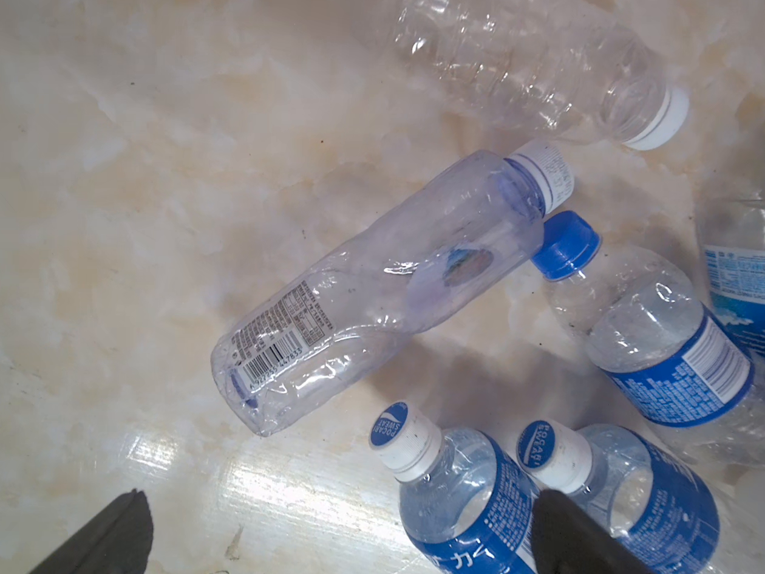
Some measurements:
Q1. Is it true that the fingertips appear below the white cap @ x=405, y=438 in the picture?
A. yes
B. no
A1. A. yes

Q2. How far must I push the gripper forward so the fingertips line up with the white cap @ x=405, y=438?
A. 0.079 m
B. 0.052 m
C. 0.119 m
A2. A. 0.079 m

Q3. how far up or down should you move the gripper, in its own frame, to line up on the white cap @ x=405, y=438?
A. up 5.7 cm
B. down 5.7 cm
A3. B. down 5.7 cm

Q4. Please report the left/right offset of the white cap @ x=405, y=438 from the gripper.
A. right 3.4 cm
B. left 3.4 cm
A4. A. right 3.4 cm

